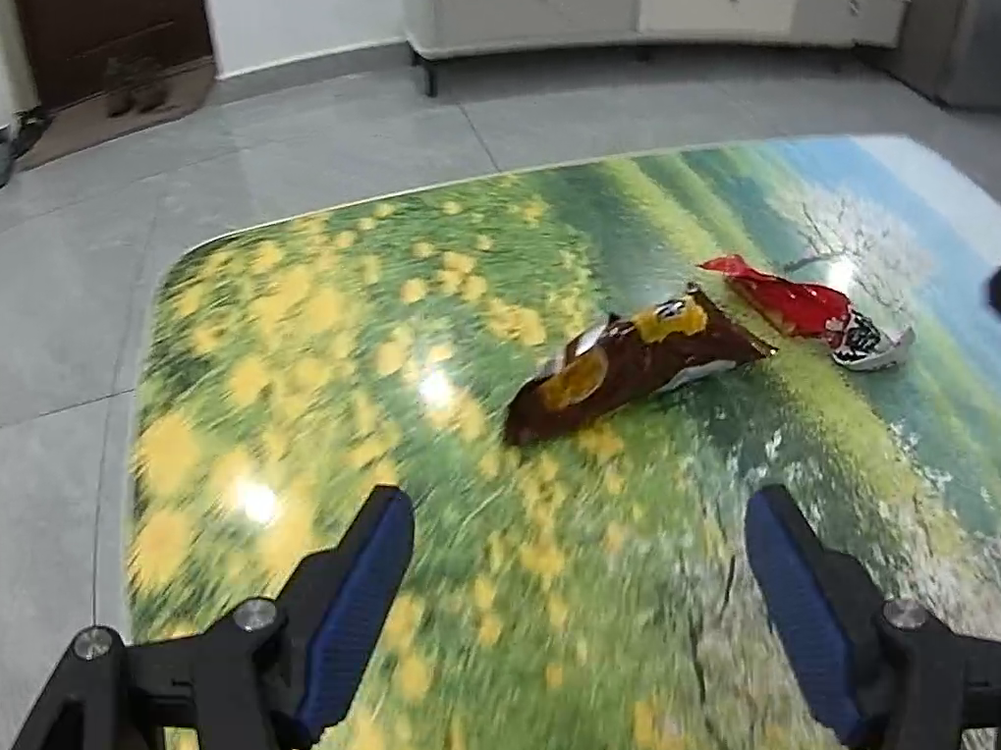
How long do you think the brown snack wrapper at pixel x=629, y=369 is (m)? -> Roughly 0.096 meters.
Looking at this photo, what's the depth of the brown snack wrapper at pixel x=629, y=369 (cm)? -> Roughly 22.4 centimeters.
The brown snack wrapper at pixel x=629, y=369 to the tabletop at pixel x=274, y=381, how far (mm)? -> Roughly 153 millimeters.
